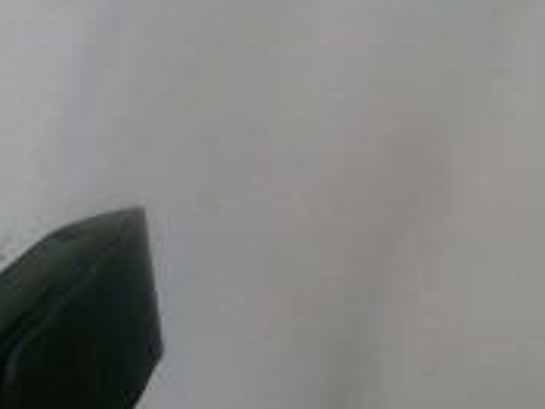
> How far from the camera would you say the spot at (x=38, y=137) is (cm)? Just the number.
25.5
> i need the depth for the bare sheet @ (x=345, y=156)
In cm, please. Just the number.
24.0
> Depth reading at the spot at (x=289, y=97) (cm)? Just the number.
24.2
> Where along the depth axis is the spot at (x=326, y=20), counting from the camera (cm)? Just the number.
23.9
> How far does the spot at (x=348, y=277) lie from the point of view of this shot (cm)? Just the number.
24.2
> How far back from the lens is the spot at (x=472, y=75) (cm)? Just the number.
23.2
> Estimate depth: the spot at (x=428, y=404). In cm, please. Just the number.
24.0
